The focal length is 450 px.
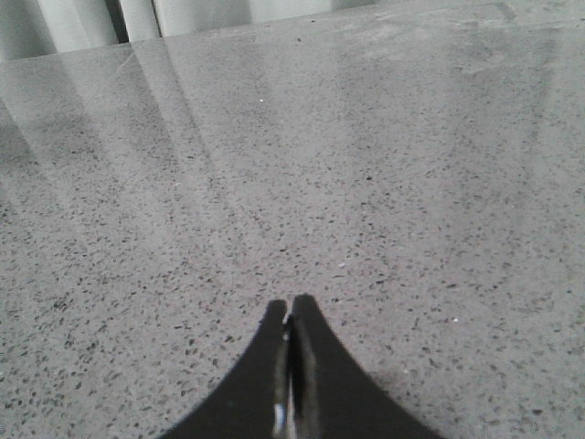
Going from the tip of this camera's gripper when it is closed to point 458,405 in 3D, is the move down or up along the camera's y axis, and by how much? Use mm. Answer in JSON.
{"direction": "down", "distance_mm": 30}

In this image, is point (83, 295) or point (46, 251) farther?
point (46, 251)

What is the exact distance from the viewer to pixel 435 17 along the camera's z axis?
0.500 m

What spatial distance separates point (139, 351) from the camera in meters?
0.178

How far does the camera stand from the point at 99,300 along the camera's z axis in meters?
0.205

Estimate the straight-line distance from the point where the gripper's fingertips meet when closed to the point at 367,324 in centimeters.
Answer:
6.4

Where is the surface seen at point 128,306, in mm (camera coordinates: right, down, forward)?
(-71, 43, 199)

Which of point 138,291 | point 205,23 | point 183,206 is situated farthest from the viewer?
point 205,23

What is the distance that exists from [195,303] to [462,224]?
128 mm

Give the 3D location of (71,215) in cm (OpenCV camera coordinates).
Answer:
(-12.9, 0.4, 26.9)

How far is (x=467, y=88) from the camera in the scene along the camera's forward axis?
33.6 cm

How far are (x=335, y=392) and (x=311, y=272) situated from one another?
0.422ft

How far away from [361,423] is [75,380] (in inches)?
5.74

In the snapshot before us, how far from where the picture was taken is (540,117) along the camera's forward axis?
11.17 inches

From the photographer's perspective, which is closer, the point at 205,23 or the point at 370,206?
the point at 370,206

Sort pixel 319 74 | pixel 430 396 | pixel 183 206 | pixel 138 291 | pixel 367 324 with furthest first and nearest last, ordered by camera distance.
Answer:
pixel 319 74 > pixel 183 206 > pixel 138 291 > pixel 367 324 > pixel 430 396

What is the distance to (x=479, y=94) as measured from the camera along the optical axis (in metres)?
0.324

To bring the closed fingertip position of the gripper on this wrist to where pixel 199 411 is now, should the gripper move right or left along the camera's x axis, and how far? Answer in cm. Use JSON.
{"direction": "left", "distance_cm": 1.6}

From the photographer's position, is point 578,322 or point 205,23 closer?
point 578,322

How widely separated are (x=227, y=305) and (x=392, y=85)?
246 mm

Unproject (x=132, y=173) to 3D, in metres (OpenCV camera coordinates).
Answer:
(-0.105, -0.024, 0.302)

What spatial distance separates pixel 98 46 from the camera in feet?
1.996

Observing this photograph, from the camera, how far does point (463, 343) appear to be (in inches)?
6.32

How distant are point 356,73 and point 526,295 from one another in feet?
0.891

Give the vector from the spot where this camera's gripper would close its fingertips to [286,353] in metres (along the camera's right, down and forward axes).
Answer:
(-0.004, -0.004, -0.030)

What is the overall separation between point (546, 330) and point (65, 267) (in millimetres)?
215

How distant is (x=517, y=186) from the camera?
230 mm
